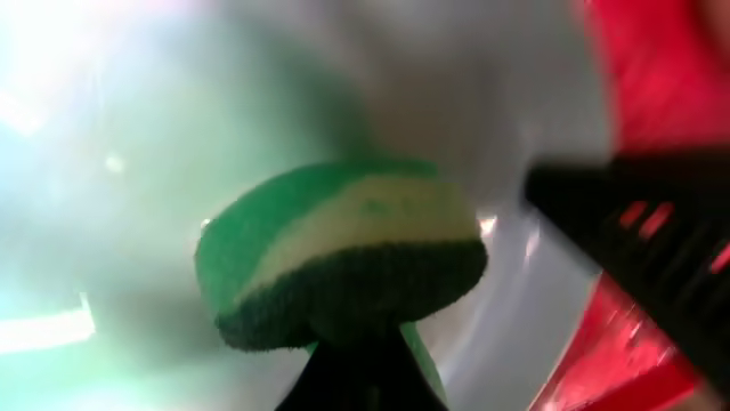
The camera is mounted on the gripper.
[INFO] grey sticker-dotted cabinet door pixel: Not in view.
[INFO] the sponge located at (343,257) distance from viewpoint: 2.8 inches.
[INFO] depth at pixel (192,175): 2.9 inches.
